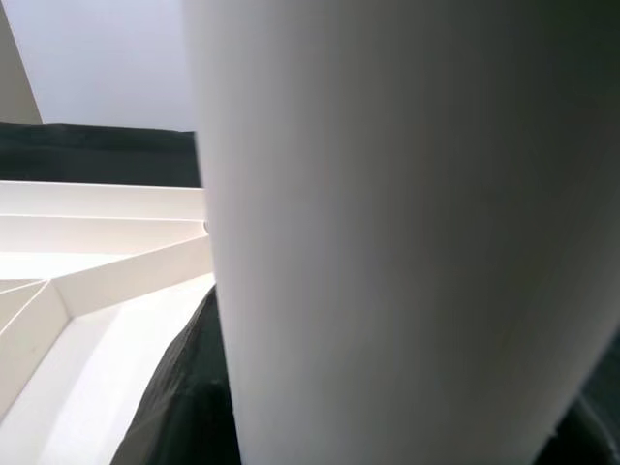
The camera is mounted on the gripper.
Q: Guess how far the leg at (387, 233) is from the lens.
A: 4.6 cm
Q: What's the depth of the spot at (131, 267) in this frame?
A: 25.2 cm
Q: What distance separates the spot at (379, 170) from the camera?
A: 4.3 cm
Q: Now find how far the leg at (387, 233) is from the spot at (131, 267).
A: 24.2 cm
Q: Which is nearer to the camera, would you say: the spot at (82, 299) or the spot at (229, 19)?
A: the spot at (229, 19)
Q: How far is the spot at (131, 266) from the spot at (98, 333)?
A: 4.5 cm
